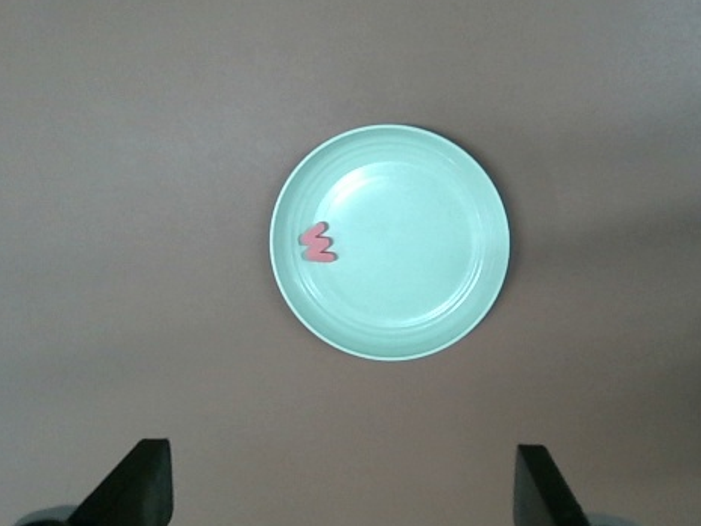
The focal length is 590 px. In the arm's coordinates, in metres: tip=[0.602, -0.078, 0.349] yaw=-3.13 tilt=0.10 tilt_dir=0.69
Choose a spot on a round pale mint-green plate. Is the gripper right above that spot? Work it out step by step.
Round pale mint-green plate: pixel (398, 272)
Where the gripper would land: (401, 262)
Error right in the picture ≈ -0.003 m
Error up in the picture ≈ -0.008 m
Picture right, in the arm's axes = (cos(yaw), sin(yaw)) = (cos(-3.13), sin(-3.13)) = (-1.000, -0.012)
Picture up, in the arm's axes = (-sin(yaw), cos(yaw)) = (0.012, -1.000)
Move = error right × picture right + error up × picture up = -0.003 × (-1.000, -0.012) + (-0.008) × (0.012, -1.000) = (0.003, 0.008) m
Target = tip + move = (0.602, -0.078) + (0.003, 0.008) = (0.605, -0.070) m
Length of the move = √(0.003² + 0.008²) = 0.009 m
Lined up (within 0.02 m)? 0.009 < 0.02, so yes
